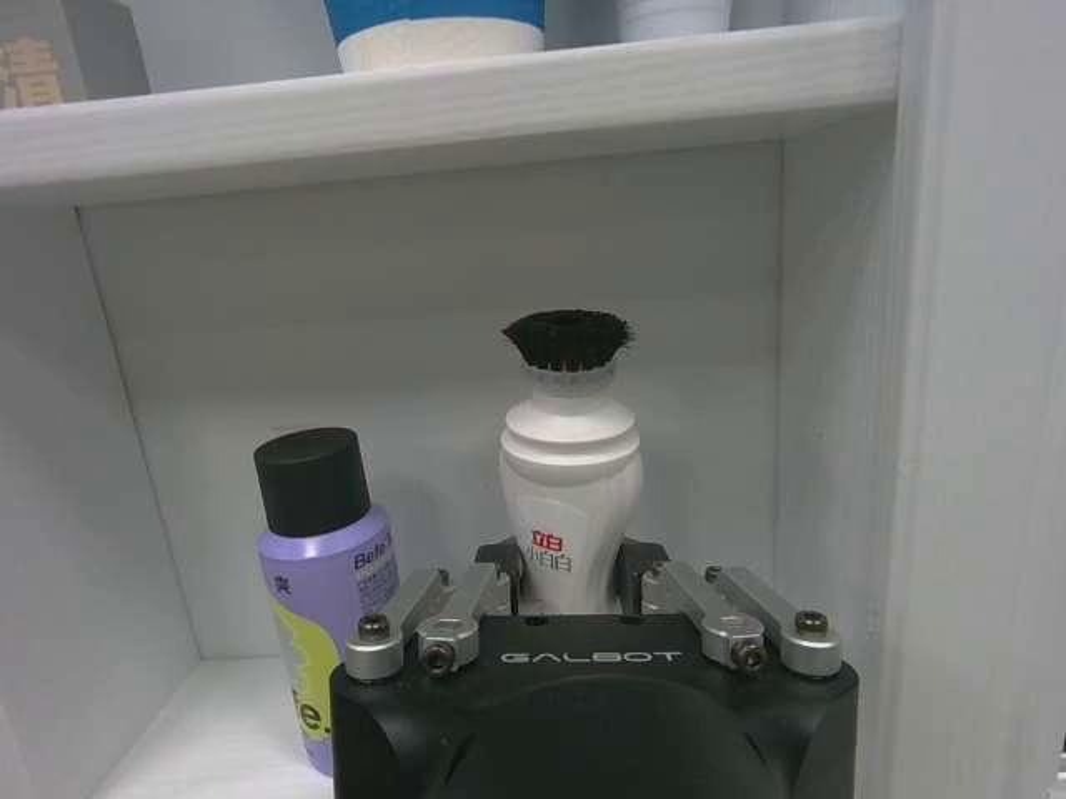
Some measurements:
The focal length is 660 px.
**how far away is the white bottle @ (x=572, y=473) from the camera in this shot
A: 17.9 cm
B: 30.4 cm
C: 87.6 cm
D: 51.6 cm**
A

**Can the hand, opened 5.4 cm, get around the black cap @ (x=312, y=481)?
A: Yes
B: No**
A

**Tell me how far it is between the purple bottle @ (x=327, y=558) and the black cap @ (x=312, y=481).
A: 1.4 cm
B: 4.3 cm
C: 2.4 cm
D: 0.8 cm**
C

